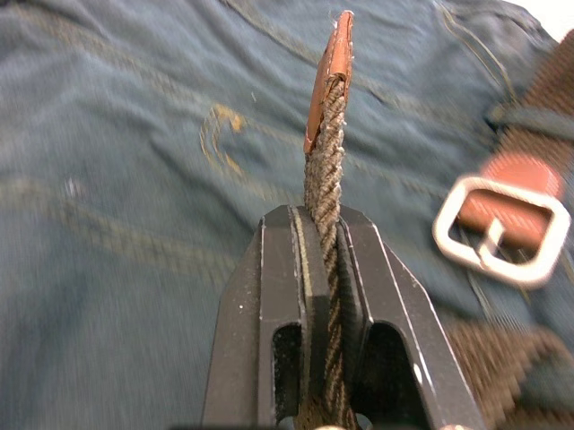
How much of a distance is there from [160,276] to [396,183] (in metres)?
0.116

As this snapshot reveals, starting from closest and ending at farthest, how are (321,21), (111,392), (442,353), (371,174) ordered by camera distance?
(442,353) → (111,392) → (371,174) → (321,21)

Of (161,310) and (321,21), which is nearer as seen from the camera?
(161,310)

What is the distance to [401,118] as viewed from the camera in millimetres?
203

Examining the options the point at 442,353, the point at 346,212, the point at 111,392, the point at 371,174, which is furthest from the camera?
the point at 371,174

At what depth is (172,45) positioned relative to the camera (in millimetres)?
204

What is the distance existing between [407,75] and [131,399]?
235 millimetres

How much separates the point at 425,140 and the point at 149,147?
144 mm

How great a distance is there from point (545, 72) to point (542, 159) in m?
0.077

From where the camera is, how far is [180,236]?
0.146 meters

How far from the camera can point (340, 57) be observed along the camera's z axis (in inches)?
3.43

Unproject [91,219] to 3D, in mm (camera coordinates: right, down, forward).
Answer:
(-77, 2, 140)

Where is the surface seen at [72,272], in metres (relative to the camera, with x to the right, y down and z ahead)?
(-0.079, 0.022, 0.129)

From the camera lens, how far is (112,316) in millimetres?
126

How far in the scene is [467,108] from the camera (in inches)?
8.32

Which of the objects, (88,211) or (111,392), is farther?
(88,211)

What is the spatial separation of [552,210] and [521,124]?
71 millimetres

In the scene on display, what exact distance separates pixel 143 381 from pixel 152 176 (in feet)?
0.270

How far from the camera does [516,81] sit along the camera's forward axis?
0.736 ft

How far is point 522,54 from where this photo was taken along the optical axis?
240 mm

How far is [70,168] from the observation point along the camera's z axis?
0.484ft

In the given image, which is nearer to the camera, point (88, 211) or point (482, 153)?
point (88, 211)

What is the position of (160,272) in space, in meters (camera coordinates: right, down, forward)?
(-0.049, 0.023, 0.138)
